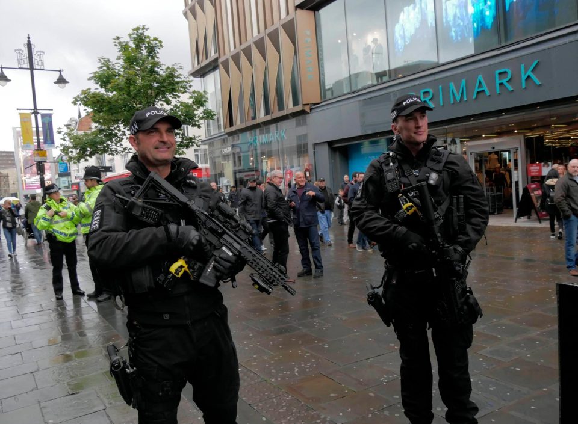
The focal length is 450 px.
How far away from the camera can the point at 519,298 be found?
5.94 metres

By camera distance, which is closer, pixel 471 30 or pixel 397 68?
pixel 471 30

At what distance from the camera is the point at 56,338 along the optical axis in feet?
18.8

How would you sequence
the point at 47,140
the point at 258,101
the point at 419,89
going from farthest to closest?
the point at 258,101
the point at 47,140
the point at 419,89

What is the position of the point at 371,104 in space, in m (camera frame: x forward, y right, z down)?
(17.84, 3.30, -4.27)

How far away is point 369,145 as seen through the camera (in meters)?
19.5

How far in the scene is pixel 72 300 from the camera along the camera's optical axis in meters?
7.89

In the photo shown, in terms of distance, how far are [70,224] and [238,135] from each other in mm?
20730

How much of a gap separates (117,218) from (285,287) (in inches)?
41.3

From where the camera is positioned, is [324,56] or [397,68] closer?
[397,68]

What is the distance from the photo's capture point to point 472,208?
110 inches

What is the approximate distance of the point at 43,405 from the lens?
149 inches

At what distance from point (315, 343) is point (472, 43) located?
12.6 m

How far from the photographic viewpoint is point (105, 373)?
14.4ft

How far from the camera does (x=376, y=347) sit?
14.7 ft

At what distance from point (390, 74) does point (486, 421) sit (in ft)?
51.7

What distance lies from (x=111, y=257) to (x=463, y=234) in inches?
77.7

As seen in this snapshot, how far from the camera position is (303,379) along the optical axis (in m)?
3.90

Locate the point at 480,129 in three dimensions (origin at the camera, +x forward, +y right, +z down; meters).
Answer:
(15.14, 6.49, -2.81)

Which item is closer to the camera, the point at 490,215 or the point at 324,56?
the point at 490,215

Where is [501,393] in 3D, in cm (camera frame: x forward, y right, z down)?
(340, 162, 138)

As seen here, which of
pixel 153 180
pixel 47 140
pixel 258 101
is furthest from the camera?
pixel 258 101

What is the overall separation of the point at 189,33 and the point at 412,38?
67.3 feet
